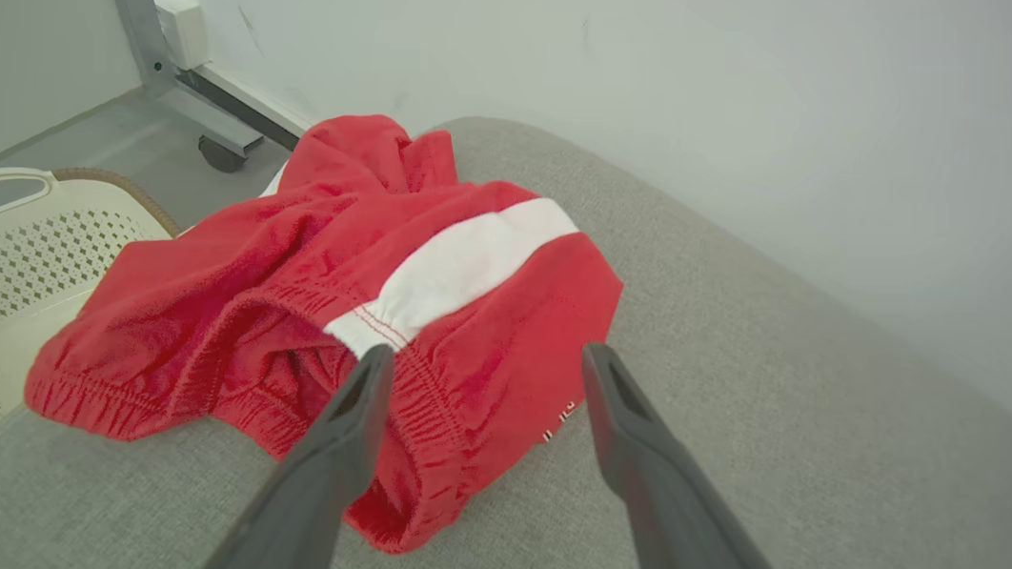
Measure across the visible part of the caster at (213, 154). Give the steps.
Physical size ≈ 7.0 cm
Edges: (198, 146), (239, 168)
Size in pixels = √((239 − 198)² + (168 − 146)²) = 47 px
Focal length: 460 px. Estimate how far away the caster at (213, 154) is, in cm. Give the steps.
Depth = focal length × physical size / size in pixels = 460 × 7.0 / 47 = 68.5 cm
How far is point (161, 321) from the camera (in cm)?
16.7
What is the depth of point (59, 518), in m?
0.16
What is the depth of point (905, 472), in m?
0.23
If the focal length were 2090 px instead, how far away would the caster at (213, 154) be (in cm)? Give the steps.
Depth = focal length × physical size / size in pixels = 2090 × 7.0 / 47 = 311.3 cm
